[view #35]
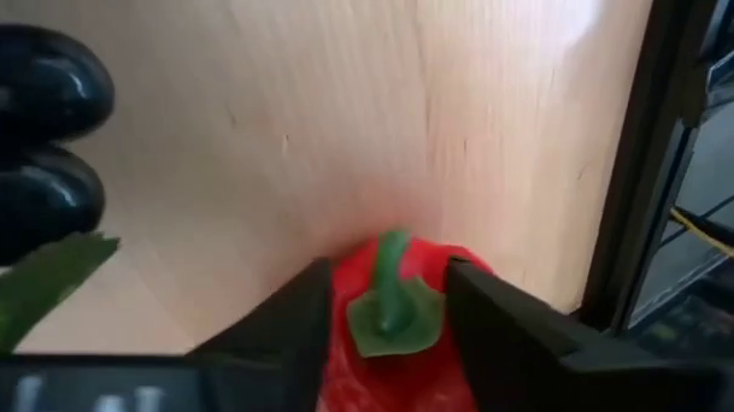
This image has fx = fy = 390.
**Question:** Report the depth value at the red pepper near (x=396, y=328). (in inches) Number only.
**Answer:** 3.8

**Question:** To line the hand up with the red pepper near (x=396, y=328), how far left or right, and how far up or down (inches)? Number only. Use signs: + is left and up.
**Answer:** (0.0, -0.2)

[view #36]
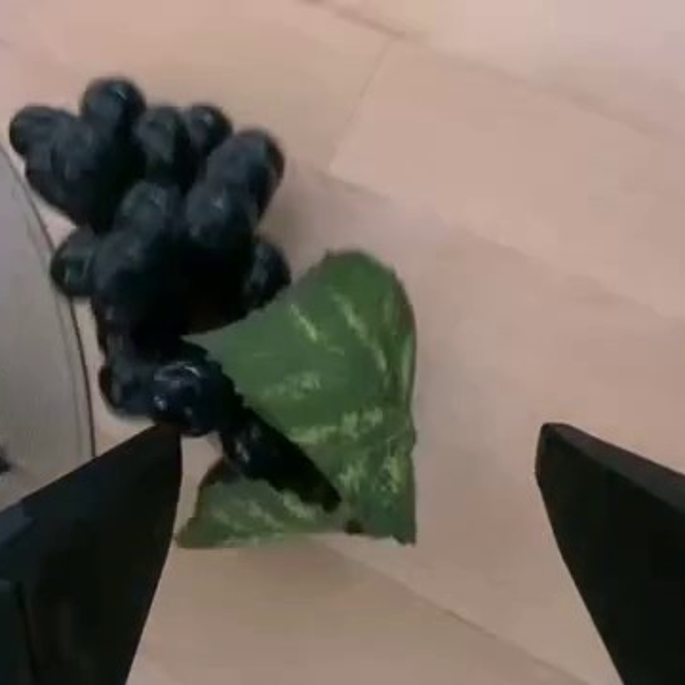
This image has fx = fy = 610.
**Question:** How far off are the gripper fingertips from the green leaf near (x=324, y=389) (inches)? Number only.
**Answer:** 0.5

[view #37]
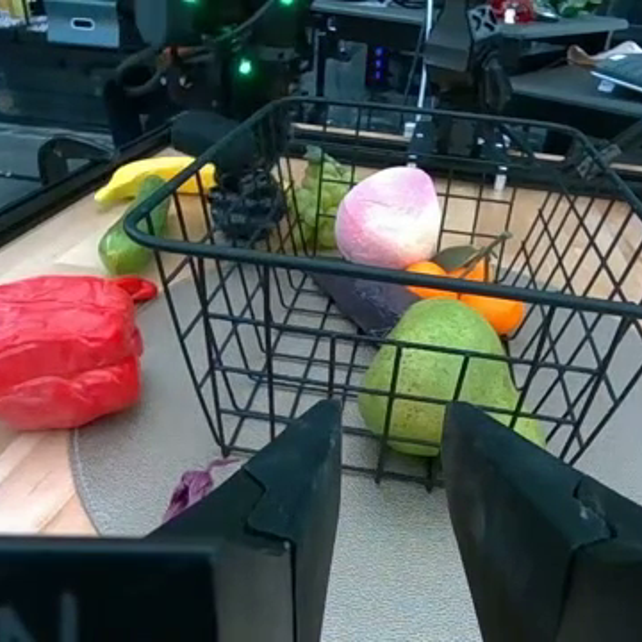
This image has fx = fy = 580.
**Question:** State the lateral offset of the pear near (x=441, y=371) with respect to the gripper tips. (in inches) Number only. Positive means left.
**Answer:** -1.4

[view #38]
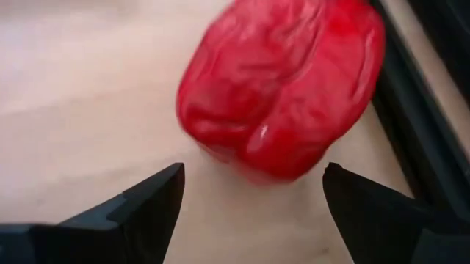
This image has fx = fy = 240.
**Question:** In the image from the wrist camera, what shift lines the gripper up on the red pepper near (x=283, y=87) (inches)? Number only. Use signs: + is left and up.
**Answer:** (-0.3, 1.6)

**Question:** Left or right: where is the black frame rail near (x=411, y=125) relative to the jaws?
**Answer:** right

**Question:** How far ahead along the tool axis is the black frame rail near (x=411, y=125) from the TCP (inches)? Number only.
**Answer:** 0.7

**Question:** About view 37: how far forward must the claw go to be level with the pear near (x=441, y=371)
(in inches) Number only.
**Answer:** 5.9

